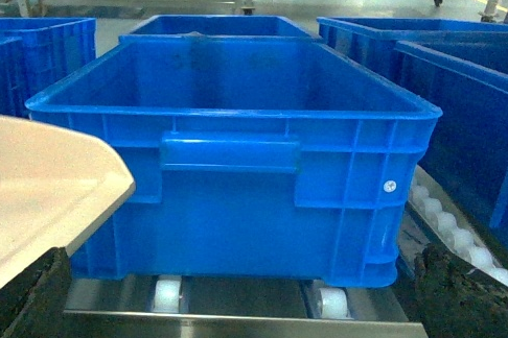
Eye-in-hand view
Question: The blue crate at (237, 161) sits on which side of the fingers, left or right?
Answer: The answer is right.

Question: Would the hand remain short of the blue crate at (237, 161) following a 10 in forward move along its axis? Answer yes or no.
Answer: No.

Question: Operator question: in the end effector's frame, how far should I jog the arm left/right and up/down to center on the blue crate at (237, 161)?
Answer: The gripper should go 0.6 in to the right and 3.2 in down.

